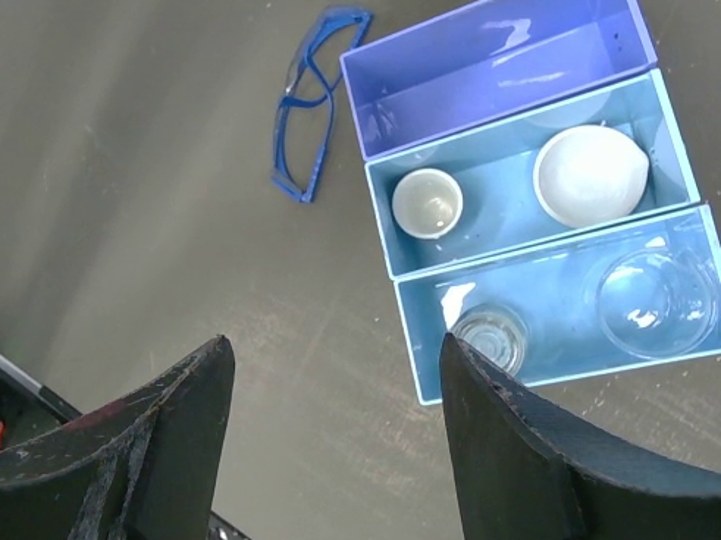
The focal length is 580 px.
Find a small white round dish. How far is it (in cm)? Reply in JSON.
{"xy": [591, 169], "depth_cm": 35.5}
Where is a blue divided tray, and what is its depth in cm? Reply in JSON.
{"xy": [489, 159], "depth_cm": 38.8}
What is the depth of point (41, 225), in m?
0.519
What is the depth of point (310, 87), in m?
0.446
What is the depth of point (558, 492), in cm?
6.9
